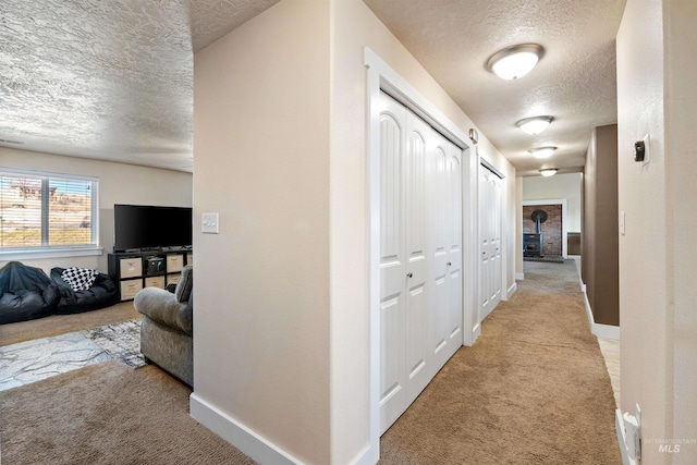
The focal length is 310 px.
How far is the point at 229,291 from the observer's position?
1815mm

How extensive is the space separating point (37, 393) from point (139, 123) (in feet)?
8.93

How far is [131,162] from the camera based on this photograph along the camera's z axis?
18.3 ft

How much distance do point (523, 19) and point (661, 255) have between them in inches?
56.4

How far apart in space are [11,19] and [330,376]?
2.52m

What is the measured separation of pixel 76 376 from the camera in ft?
8.50

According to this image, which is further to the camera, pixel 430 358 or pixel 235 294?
pixel 430 358

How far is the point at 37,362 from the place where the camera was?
9.42 ft

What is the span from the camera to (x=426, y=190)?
2406 millimetres

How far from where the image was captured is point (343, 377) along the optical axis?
4.66 feet

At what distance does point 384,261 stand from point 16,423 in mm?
2550

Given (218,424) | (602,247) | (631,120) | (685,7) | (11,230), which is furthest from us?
(11,230)

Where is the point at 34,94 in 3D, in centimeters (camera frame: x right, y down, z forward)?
(-273, -120, 270)

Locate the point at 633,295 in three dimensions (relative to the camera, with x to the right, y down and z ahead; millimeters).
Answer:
(1367, 303, 1491)

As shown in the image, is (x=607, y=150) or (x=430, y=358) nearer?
(x=430, y=358)

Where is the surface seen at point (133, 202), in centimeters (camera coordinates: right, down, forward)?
(-395, -56, 571)

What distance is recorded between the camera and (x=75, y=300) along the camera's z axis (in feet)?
14.6

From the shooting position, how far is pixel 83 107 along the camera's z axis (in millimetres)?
3020

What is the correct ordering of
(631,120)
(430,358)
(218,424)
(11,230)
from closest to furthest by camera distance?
(631,120), (218,424), (430,358), (11,230)

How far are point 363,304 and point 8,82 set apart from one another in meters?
3.31

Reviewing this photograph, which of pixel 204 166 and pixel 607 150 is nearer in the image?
pixel 204 166

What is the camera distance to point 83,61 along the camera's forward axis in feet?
7.12

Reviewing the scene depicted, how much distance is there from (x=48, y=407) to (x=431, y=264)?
2915 mm
